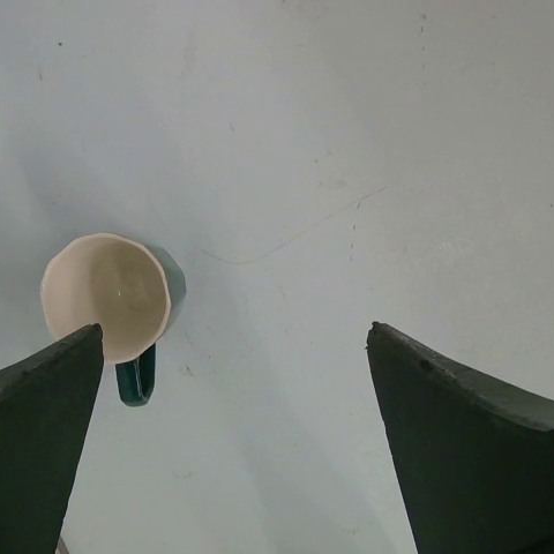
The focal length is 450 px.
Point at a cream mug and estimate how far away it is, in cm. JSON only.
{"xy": [119, 283], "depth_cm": 38.0}
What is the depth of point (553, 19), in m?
0.371
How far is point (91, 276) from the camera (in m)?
0.318
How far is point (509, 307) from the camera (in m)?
0.382
